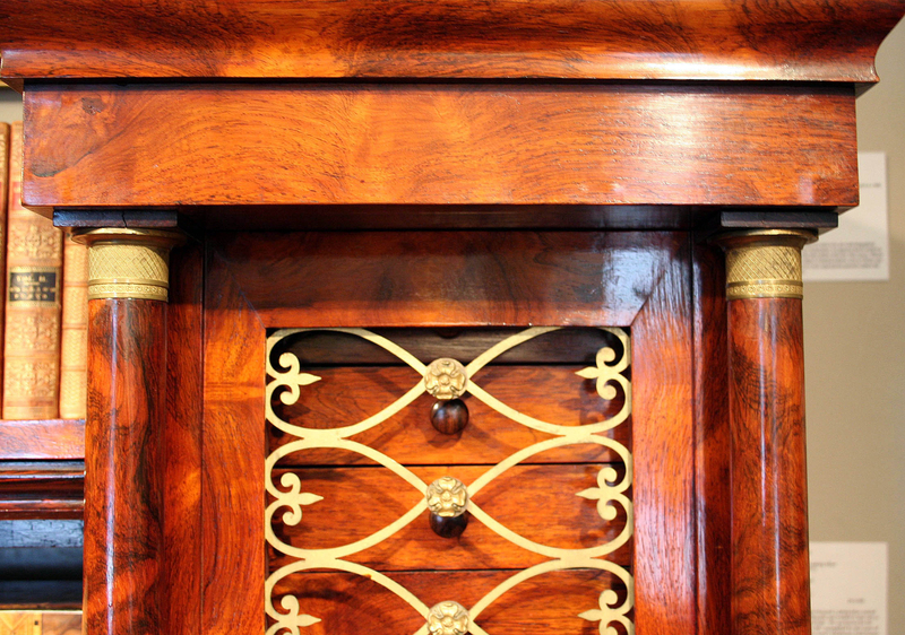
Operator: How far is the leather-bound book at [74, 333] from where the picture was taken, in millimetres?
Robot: I'd estimate 664 mm.
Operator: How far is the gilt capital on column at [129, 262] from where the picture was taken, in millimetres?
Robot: I'd estimate 562 mm.
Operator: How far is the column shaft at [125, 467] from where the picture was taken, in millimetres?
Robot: I'd estimate 549 mm.
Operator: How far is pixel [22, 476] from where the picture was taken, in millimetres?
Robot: I'd estimate 654 mm.
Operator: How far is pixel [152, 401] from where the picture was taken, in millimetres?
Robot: I'd estimate 562 mm.
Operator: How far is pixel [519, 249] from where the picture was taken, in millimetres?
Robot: I'd estimate 618 mm.
